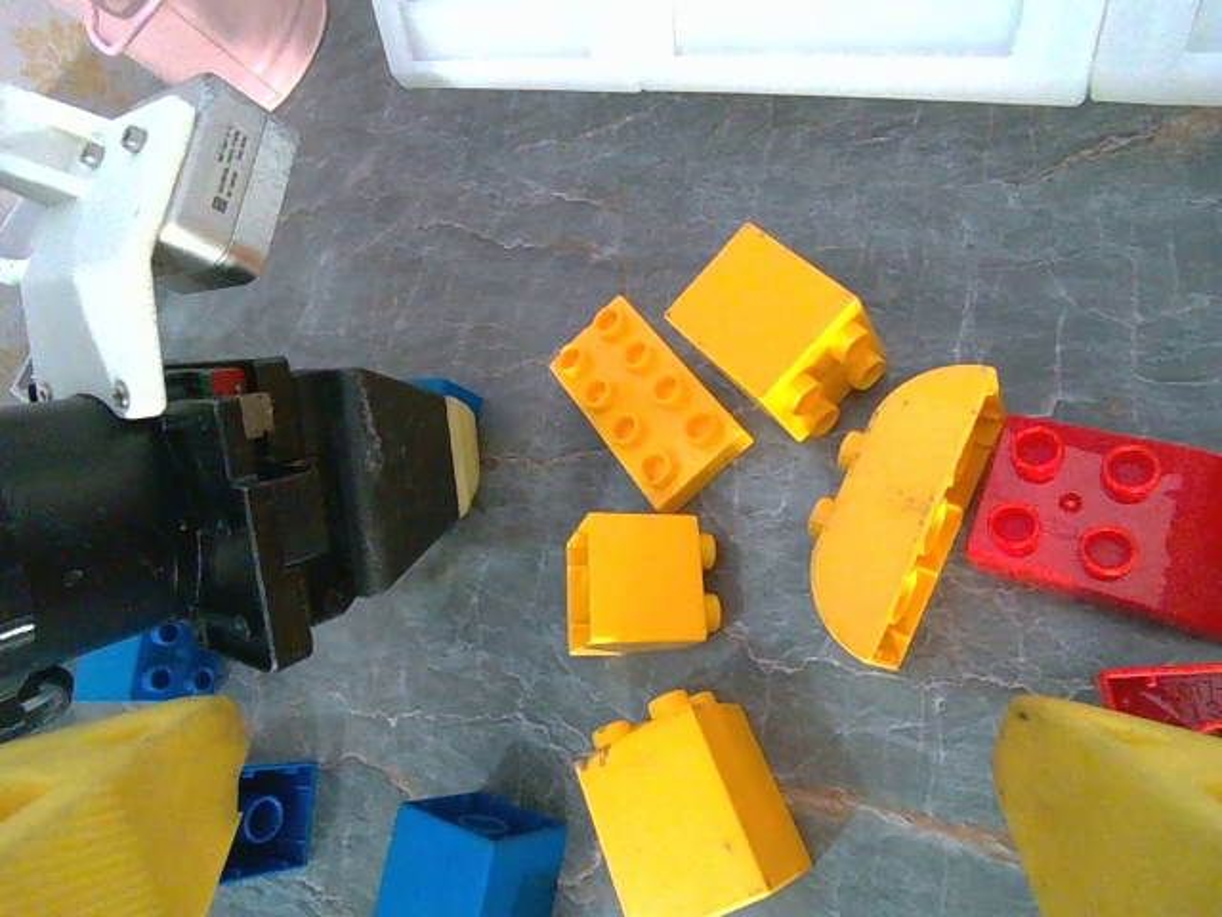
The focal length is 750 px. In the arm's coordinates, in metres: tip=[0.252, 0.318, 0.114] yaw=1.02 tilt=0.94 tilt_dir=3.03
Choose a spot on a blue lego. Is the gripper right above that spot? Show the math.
Blue lego: pixel (472, 854)
Where the gripper would land: (834, 736)
Error right in the picture ≈ -0.078 m
Error up in the picture ≈ -0.026 m
Picture right, in the arm's axes = (cos(yaw), sin(yaw)) = (cos(1.02), sin(1.02)) = (0.523, 0.852)
Picture up, in the arm's axes = (-sin(yaw), cos(yaw)) = (-0.852, 0.523)
Move = error right × picture right + error up × picture up = -0.078 × (0.523, 0.852) + (-0.026) × (-0.852, 0.523) = (-0.019, -0.080) m
New position = tip + move = (0.252, 0.318) + (-0.019, -0.080) = (0.233, 0.238) m
Length of the move = √((-0.019)² + (-0.080)²) = 0.082 m
Lined up (within 0.02 m)? 0.082 ≥ 0.02, so no
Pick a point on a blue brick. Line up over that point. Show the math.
Blue brick: pixel (155, 667)
Where the gripper would land: (834, 736)
Error right in the picture ≈ -0.229 m
Error up in the picture ≈ 0.024 m
Picture right, in the arm's axes = (cos(yaw), sin(yaw)) = (cos(1.02), sin(1.02)) = (0.523, 0.852)
Picture up, in the arm's axes = (-sin(yaw), cos(yaw)) = (-0.852, 0.523)
Move = error right × picture right + error up × picture up = -0.229 × (0.523, 0.852) + 0.024 × (-0.852, 0.523) = (-0.140, -0.183) m
New position = tip + move = (0.252, 0.318) + (-0.140, -0.183) = (0.112, 0.135) m
Length of the move = √((-0.140)² + (-0.183)²) = 0.230 m
Already lined up (within 0.02 m)? 0.230 ≥ 0.02, so no
